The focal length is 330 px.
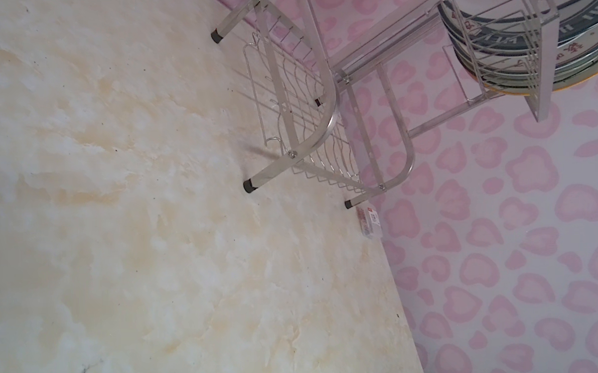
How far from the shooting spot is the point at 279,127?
1.895 ft

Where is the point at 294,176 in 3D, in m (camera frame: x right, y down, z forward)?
(-0.011, -0.013, 0.550)

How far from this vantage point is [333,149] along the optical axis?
2.426ft

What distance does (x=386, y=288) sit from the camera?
71.0 centimetres

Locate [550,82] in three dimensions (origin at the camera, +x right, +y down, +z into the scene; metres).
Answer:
(0.271, -0.104, 0.405)

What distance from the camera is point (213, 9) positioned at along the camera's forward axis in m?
0.54

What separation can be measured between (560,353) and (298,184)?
0.59 metres

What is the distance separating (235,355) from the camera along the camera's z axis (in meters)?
0.31

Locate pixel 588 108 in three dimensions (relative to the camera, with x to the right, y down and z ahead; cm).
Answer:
(53.1, -13.0, 69.4)

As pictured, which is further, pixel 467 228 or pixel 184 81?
pixel 467 228

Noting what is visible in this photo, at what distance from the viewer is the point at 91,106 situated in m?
0.29

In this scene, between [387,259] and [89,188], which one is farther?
[387,259]

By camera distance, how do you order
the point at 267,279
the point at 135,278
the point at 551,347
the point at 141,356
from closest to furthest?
the point at 141,356 < the point at 135,278 < the point at 267,279 < the point at 551,347

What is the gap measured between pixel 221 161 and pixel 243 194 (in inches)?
1.89

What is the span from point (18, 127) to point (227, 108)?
26.5cm

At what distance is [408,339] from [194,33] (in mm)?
665

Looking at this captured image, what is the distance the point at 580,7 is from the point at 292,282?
0.41m

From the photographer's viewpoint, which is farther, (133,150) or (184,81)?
(184,81)

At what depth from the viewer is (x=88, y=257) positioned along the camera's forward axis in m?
0.23

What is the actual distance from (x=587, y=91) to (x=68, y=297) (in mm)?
879

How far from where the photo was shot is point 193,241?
32.5cm

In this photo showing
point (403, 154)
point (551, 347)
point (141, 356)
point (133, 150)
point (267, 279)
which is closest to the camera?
point (141, 356)

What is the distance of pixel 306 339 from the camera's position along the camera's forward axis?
0.41 meters
